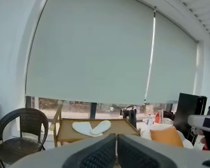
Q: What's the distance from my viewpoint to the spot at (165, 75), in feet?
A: 5.5
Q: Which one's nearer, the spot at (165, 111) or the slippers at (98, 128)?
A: slippers at (98, 128)
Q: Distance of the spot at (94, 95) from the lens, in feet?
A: 4.3
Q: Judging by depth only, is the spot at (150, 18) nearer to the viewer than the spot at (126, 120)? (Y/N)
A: N
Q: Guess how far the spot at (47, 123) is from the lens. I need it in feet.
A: 2.7
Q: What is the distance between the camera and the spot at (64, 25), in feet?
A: 3.7
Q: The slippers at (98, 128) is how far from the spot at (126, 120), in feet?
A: 1.2
